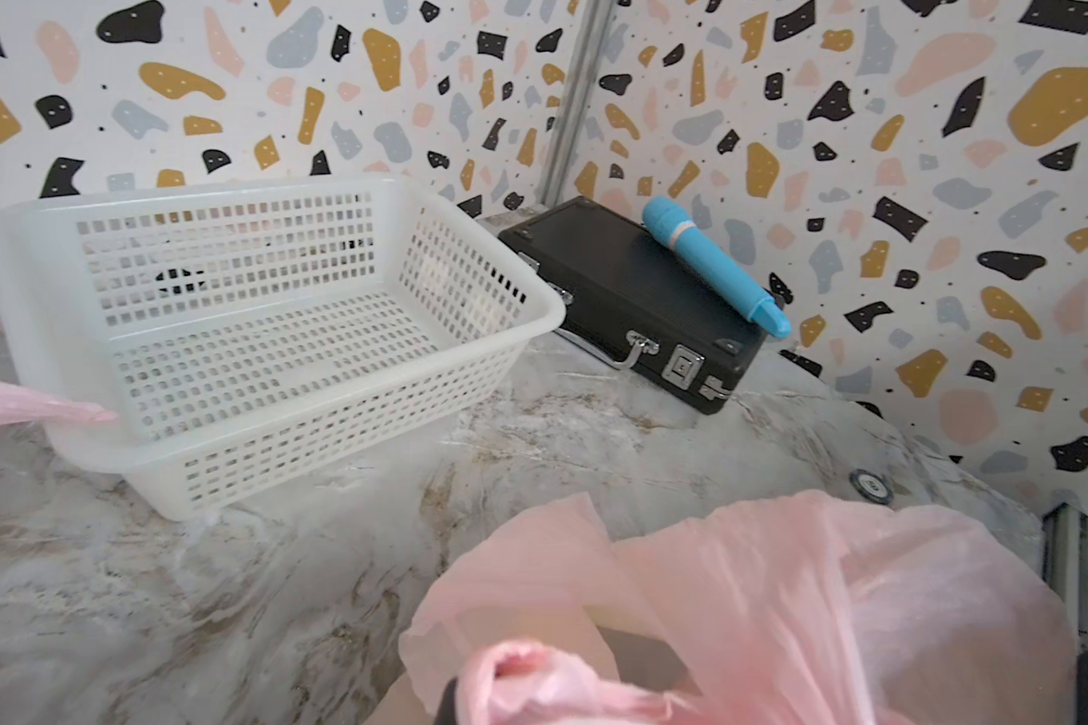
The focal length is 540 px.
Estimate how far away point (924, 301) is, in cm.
60.8
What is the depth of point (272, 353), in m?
0.464
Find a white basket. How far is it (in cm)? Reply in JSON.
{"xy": [276, 319], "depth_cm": 49.5}
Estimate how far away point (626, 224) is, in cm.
69.4
